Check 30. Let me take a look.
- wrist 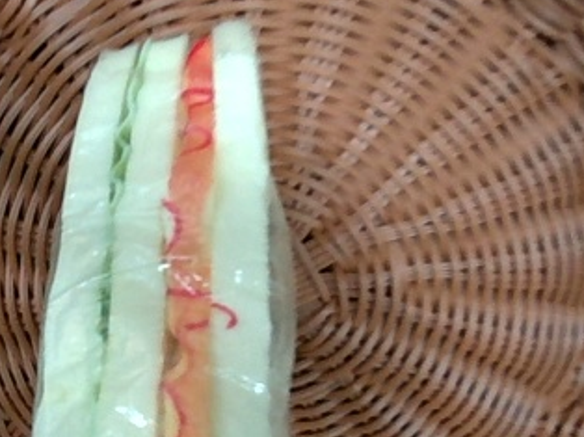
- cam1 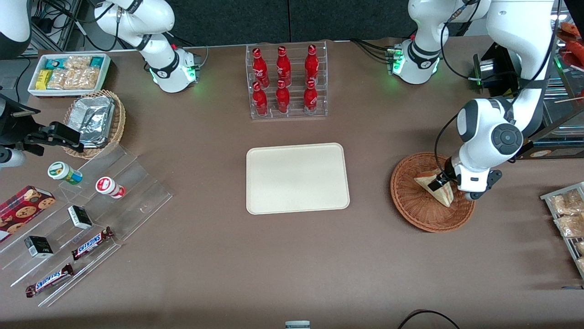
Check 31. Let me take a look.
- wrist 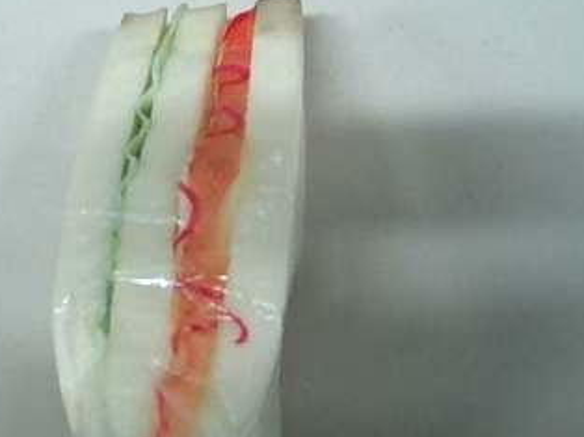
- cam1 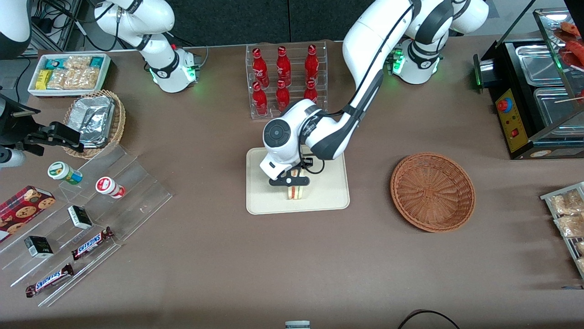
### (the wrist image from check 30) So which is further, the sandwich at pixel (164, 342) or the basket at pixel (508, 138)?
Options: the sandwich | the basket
the basket

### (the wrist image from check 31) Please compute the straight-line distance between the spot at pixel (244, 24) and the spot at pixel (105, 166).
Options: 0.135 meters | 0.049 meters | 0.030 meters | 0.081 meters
0.049 meters

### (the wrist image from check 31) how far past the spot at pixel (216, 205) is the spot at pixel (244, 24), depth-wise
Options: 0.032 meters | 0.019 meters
0.032 meters

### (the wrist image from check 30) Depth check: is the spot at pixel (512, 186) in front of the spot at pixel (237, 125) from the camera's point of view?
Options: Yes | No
No

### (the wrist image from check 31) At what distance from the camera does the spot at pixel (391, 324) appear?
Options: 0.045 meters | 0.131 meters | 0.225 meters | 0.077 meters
0.225 meters

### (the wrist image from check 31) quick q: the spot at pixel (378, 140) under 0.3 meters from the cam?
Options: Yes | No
Yes

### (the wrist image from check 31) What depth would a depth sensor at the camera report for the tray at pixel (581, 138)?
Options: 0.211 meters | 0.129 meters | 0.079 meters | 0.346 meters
0.211 meters

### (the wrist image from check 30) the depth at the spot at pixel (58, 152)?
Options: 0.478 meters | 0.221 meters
0.221 meters

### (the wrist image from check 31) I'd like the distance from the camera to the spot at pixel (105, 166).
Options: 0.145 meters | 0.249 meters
0.145 meters

